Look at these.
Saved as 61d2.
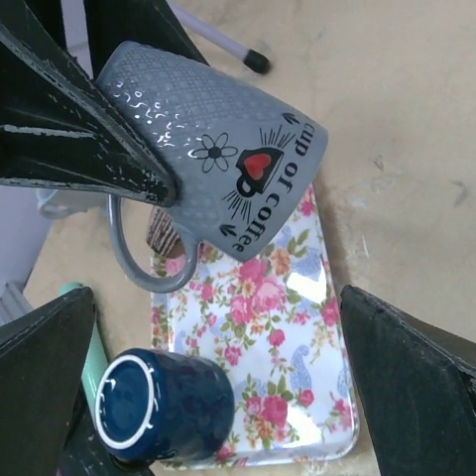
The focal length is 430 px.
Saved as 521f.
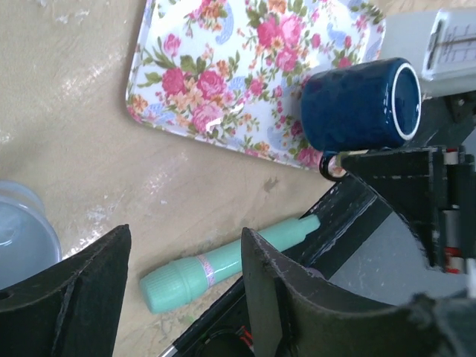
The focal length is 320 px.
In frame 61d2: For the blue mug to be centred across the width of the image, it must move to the right.
